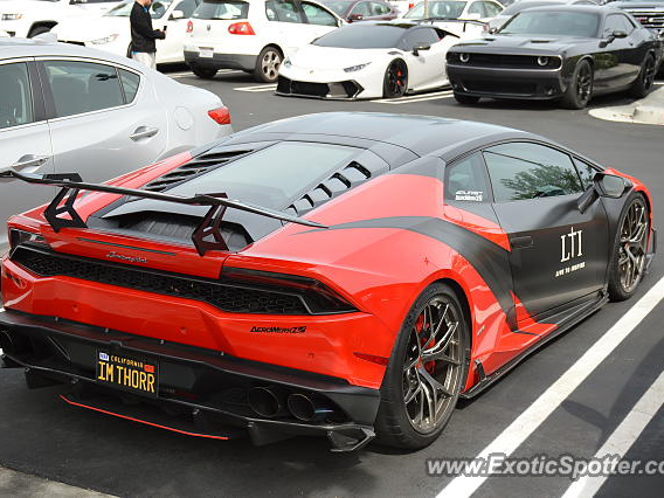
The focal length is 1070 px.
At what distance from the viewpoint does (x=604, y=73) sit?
55.4 ft

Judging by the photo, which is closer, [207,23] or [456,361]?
[456,361]

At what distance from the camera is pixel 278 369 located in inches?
166

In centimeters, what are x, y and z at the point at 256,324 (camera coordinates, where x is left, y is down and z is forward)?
(30, 30, 423)

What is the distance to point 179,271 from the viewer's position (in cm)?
437

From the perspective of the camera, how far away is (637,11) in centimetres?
2105

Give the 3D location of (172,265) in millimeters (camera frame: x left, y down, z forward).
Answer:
(653, 69, 4376)

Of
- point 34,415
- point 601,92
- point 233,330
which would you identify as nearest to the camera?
point 233,330

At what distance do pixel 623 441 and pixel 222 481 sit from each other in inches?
72.7

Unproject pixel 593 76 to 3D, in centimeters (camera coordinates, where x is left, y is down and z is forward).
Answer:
(-408, -269, 1668)

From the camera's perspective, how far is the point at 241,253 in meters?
4.32

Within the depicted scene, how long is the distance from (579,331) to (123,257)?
126 inches

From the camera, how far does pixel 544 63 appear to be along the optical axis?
15868mm

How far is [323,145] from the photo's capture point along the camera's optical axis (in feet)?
17.6

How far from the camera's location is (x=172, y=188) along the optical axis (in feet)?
17.0

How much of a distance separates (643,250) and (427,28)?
39.6 ft

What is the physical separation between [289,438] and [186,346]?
74cm

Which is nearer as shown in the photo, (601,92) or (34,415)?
(34,415)

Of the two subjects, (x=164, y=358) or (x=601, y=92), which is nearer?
(x=164, y=358)

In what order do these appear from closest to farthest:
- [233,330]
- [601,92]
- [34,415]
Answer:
[233,330] < [34,415] < [601,92]

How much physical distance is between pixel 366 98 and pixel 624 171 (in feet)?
20.5

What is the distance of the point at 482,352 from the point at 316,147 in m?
1.30

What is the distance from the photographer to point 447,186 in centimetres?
519
